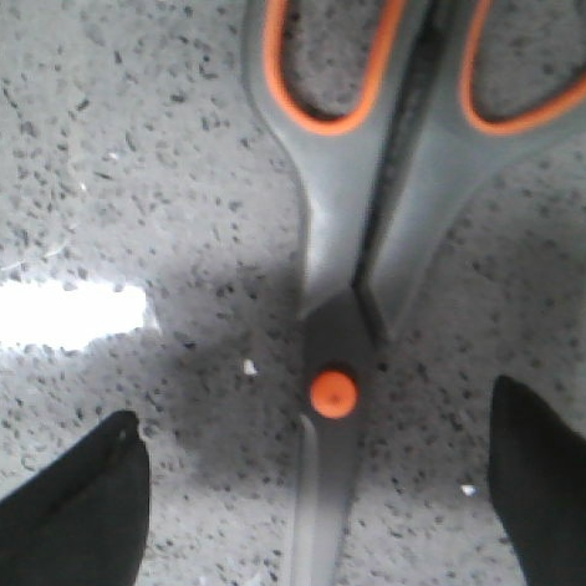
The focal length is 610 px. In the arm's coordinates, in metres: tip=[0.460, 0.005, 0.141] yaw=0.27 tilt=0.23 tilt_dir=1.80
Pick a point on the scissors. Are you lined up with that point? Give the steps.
Scissors: pixel (366, 261)
Going straight down, the gripper lands at: (324, 417)
Offset right in the picture ≈ 0.010 m
Offset up in the picture ≈ 0.035 m
Picture right, in the arm's axes = (cos(yaw), sin(yaw)) = (cos(0.27), sin(0.27)) = (0.964, 0.267)
Picture up, in the arm's axes = (-sin(yaw), cos(yaw)) = (-0.267, 0.964)
Move = offset right × picture right + offset up × picture up = 0.010 × (0.964, 0.267) + 0.035 × (-0.267, 0.964) = (0.000, 0.036) m
New position = tip + move = (0.460, 0.005) + (0.000, 0.036) = (0.460, 0.041) m
Distance to move = √(0.000² + 0.036²) = 0.036 m
Lined up (within 0.02 m)? 0.036 ≥ 0.02, so no
